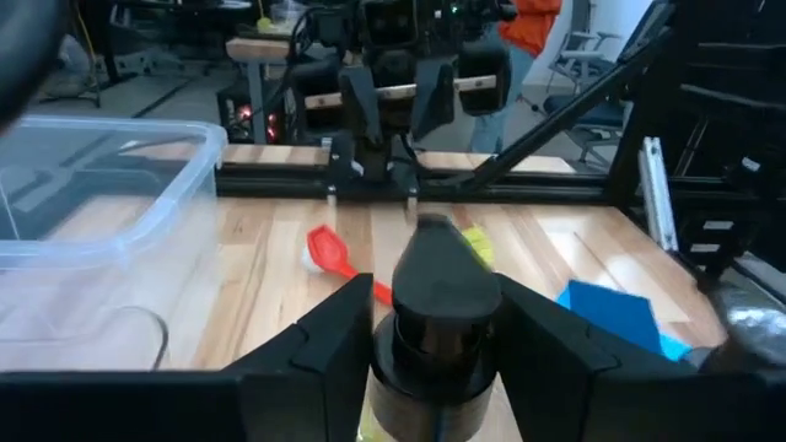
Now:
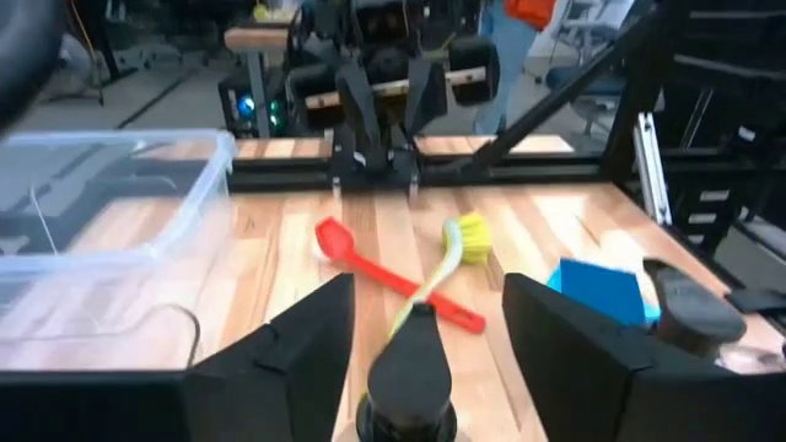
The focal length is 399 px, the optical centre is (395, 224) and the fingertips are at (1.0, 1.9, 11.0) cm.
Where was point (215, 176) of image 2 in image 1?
[202, 168]
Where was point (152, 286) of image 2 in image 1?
[122, 286]
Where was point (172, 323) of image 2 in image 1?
[140, 330]
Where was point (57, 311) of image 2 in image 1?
[15, 310]
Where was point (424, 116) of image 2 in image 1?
[430, 121]
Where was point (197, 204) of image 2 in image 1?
[178, 194]
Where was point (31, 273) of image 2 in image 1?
out of view
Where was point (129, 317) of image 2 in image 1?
[90, 320]
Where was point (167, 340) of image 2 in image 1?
[133, 348]
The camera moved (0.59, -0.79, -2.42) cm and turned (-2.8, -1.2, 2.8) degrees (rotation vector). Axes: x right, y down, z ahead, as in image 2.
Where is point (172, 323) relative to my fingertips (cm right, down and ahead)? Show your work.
Same point in image 1: (140, 330)
Lens distortion: small
Without the rotation = (140, 330) rotated by (2.8, 1.2, -2.8) degrees = (159, 320)
Shift in x = 159 − 172 = -13 px
Pixels from centre = 159 − 395 = -236 px
Depth = (focal length × move right − pixels from centre × move ahead) / shift = (399 × 0.59 − (-236) × (-2.42)) / (-13) = (235.41 − 571.12) / (-13) = -335.71 / (-13) = 25.8 cm
Right of the camera ≈ -14.6 cm
Down from the camera ≈ 6.5 cm
Offset = (right, down, depth) − fingertips = (-14.6, 6.5, 25.8) − (1.0, 1.9, 11.0) = (-15.6, 4.6, 14.8) cm
Would the fingertips close on that exact spot? no
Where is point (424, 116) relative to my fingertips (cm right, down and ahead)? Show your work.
Same point in image 1: (430, 121)
Lens distortion: small
Without the rotation = (430, 121) rotated by (2.8, 1.2, -2.8) degrees = (433, 98)
Shift in y = 98 − 116 = -18 px
Pixels from centre = 98 − 224 = -126 px
Depth = (focal length × move down − pixels from centre × move ahead) / shift = (399 × (-0.79) − (-126) × (-2.42)) / (-18) = (-315.21 − 304.92) / (-18) = -620.13 / (-18) = 34.5 cm
Right of the camera = (x − centre x) × depth / focal length = (424 − 395) × 34.5 / 399 = 2.5 cm
Down from the camera = (y − centre y) × depth / focal length = (116 − 224) × 34.5 / 399 = -9.3 cm
Offset = (right, down, depth) − fingertips = (2.5, -9.3, 34.5) − (1.0, 1.9, 11.0) = (1.5, -11.2, 23.5) cm
Would the fingertips close on that exact spot? no
